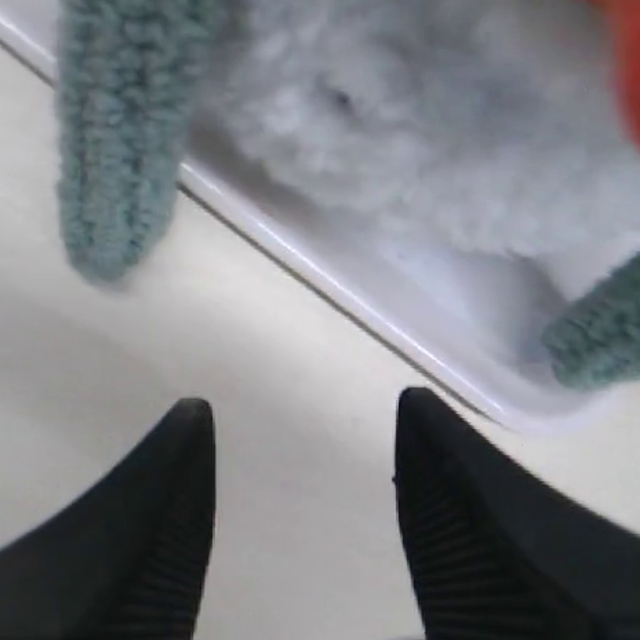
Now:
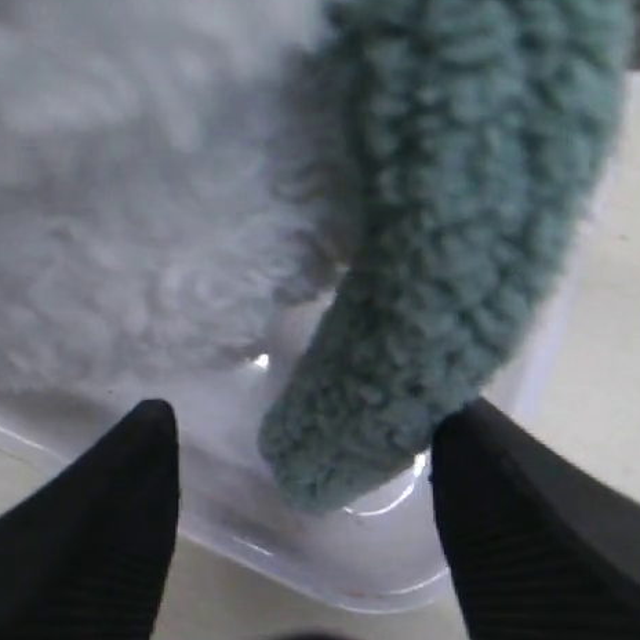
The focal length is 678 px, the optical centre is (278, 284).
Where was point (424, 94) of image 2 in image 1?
out of view
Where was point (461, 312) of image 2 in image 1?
out of view
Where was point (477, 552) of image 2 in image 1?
on the gripper
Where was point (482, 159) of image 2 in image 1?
out of view
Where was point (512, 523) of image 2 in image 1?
on the gripper
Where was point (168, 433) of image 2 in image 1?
on the gripper
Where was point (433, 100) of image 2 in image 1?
out of view
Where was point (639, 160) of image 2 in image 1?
out of view
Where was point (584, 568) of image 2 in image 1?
on the gripper
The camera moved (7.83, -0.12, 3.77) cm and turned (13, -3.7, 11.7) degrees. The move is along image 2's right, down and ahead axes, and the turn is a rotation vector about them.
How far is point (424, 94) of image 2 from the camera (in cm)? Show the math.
In image 1: out of view, so can't triangulate
Depth ≈ 6.7 cm
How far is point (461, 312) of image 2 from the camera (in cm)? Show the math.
In image 1: out of view, so can't triangulate
Depth ≈ 8.0 cm
